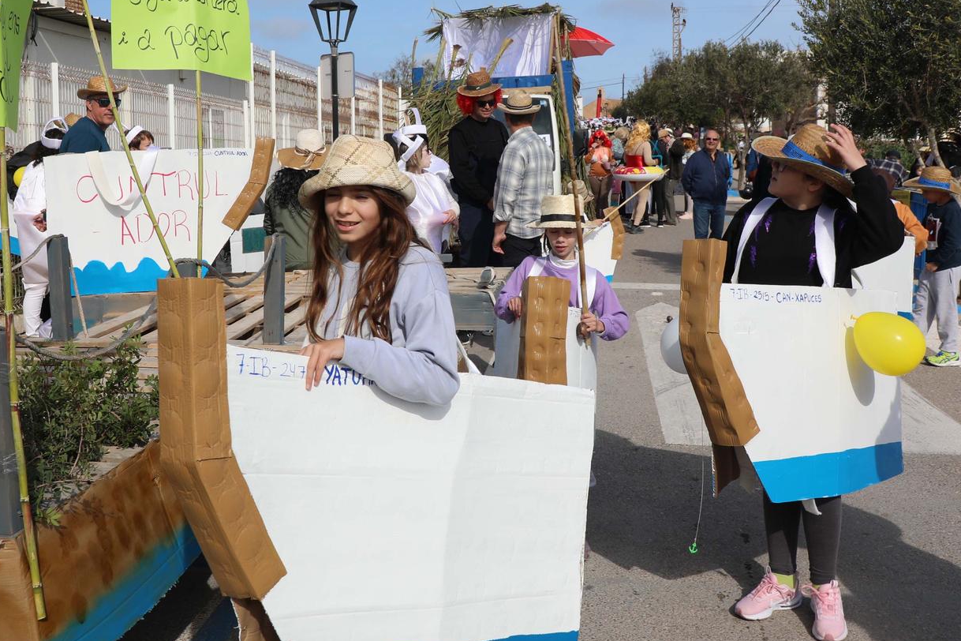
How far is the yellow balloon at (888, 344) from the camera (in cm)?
355.7
